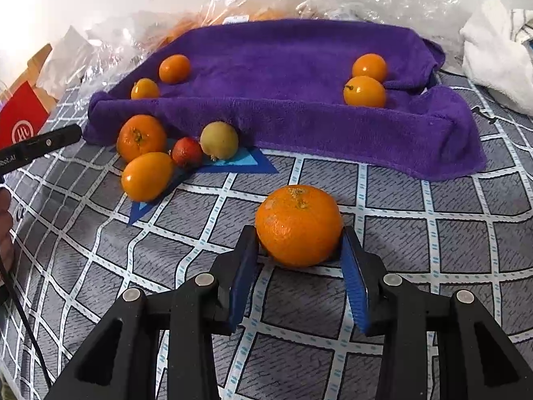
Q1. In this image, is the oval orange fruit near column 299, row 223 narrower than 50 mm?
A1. Yes

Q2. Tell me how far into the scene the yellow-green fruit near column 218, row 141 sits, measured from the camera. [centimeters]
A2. 16.4

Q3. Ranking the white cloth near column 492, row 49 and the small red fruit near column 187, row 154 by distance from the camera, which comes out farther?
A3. white cloth

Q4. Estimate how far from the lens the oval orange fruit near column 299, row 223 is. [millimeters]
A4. 102

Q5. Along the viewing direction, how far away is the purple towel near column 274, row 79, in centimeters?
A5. 24.2

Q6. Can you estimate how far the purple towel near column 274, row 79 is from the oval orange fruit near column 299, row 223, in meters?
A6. 0.182

